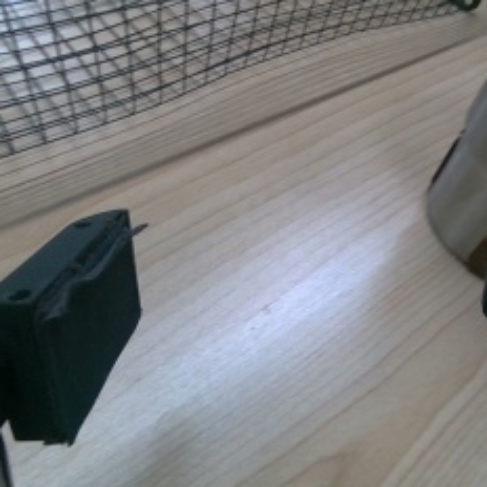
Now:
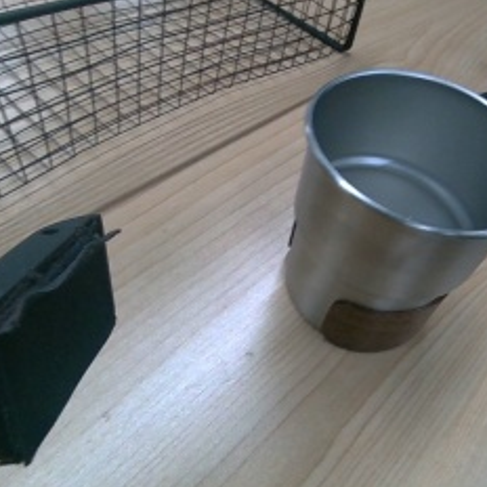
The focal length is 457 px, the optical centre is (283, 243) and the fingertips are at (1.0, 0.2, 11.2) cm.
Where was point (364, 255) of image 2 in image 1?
out of view
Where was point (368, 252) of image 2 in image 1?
out of view
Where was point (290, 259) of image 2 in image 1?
[439, 188]
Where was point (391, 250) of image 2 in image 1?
out of view
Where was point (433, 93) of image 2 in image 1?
out of view
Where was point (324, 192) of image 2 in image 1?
out of view
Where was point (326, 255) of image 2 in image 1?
out of view
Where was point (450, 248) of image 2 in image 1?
out of view
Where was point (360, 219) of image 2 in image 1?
out of view
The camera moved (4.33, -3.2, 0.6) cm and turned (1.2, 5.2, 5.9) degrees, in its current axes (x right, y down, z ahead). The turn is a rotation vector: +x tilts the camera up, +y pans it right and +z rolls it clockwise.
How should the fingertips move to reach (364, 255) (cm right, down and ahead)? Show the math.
In image 1: out of view, so can't triangulate
Depth ≈ 14.0 cm
Right of the camera = (x - centre x) · depth / focal length = (364 - 283) · 14.0 / 457 = 2.5 cm
Down from the camera = (y - centre y) · depth / focal length = (255 - 243) · 14.0 / 457 = 0.4 cm
From the fingertips = (right, down, depth) - fingertips = (2.5, 0.4, 14.0) - (1.0, 0.2, 11.2) = (1.5, 0.2, 2.8) cm
Between the fingers? no
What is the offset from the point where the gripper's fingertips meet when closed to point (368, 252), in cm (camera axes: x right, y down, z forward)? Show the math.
In image 1: out of view, so can't triangulate
Depth ≈ 13.9 cm
Right of the camera = (x - centre x) · depth / focal length = (368 - 283) · 13.9 / 457 = 2.6 cm
Down from the camera = (y - centre y) · depth / focal length = (252 - 243) · 13.9 / 457 = 0.3 cm
From the fingertips = (right, down, depth) - fingertips = (2.6, 0.3, 13.9) - (1.0, 0.2, 11.2) = (1.6, 0.1, 2.7) cm
Between the fingers? no
